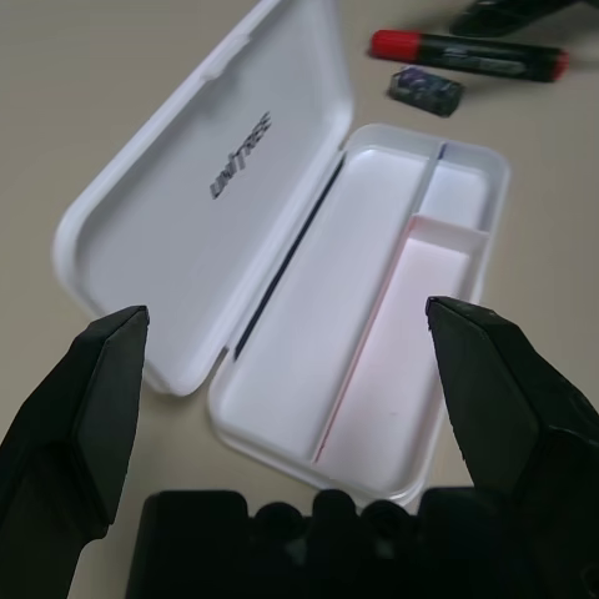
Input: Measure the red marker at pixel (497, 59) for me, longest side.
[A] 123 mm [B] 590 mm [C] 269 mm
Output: [A] 123 mm
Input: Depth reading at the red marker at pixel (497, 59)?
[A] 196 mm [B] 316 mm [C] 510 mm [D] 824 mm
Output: [B] 316 mm
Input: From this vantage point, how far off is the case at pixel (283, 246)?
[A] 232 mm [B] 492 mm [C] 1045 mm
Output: [A] 232 mm
